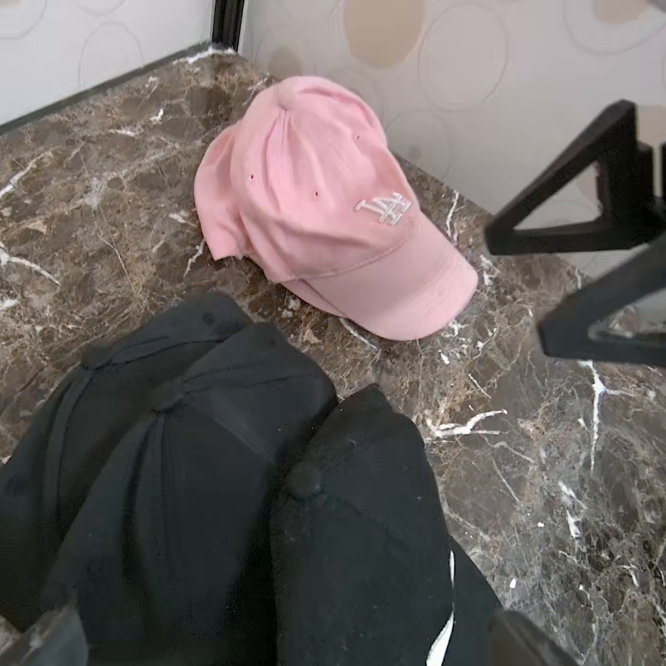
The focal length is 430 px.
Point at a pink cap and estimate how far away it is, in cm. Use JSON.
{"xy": [306, 199], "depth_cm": 35.6}
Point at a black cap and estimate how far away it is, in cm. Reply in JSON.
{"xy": [384, 597], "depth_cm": 16.5}
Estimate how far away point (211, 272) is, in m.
0.384
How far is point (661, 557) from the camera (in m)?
0.351
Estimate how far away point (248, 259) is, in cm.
40.2
